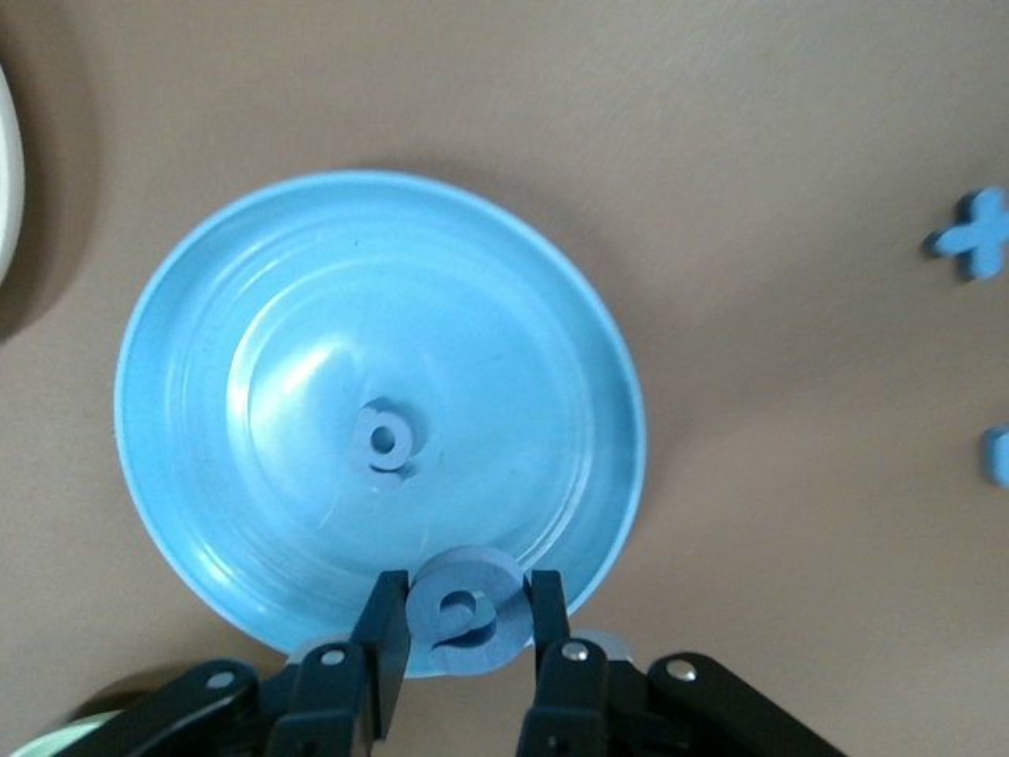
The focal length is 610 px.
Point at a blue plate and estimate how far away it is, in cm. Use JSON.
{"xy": [270, 316], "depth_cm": 23.6}
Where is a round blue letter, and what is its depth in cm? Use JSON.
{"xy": [465, 612], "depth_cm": 14.6}
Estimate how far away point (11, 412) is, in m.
0.262
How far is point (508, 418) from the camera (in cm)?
24.1
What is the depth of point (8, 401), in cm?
26.1
